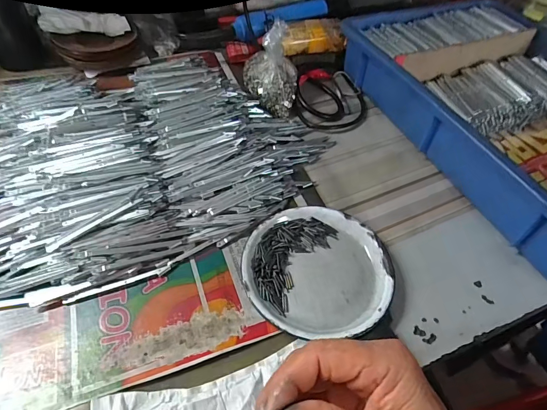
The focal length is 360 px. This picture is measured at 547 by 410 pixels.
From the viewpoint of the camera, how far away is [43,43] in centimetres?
53.2

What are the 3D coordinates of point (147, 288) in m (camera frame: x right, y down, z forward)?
(-0.112, 0.074, 0.324)

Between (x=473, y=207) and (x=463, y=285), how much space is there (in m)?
0.097

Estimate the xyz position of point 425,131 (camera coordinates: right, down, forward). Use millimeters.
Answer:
(182, -88, 434)

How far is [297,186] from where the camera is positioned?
408 millimetres

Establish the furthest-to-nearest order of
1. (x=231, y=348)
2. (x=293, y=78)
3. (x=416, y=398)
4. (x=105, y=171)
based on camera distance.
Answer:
(x=293, y=78) → (x=105, y=171) → (x=231, y=348) → (x=416, y=398)

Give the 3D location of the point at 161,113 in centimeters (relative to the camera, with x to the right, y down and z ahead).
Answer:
(-12.9, -10.5, 41.6)

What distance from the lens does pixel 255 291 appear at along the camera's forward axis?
31.4 cm

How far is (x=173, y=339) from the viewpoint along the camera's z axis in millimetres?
293

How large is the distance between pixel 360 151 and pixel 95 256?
317 millimetres

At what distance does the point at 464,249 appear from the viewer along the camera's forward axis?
36.5 cm

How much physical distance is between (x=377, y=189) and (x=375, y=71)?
0.567 ft

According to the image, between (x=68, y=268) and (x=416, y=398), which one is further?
(x=68, y=268)

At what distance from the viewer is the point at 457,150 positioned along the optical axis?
39.4cm

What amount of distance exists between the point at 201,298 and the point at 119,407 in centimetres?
9.9

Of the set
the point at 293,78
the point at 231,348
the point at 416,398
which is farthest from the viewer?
the point at 293,78

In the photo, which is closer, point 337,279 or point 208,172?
point 337,279

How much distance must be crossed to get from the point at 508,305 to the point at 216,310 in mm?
263

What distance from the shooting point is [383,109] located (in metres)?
0.503

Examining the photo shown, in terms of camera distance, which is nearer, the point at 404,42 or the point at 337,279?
the point at 337,279

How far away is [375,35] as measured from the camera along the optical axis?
1.683 ft

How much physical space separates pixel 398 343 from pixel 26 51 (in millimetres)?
610

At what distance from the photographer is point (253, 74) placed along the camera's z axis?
19.75 inches
